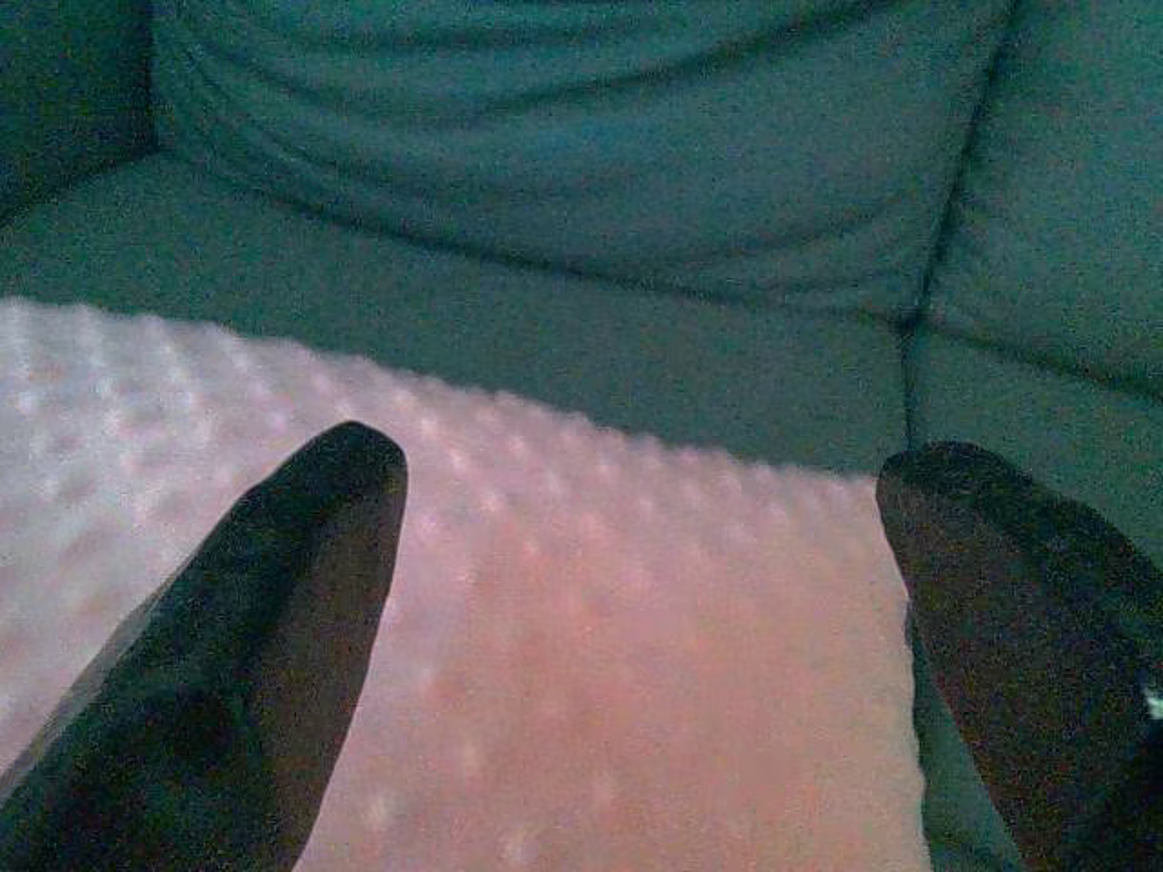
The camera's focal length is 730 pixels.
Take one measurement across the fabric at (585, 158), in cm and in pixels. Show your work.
Actual size ≈ 45.9 cm
Endpoints: (188, 158), (956, 158)
Size in the image = 956 - 188 = 768 px
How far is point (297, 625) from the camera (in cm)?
6.5
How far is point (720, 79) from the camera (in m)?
0.375
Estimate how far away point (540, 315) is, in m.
0.397
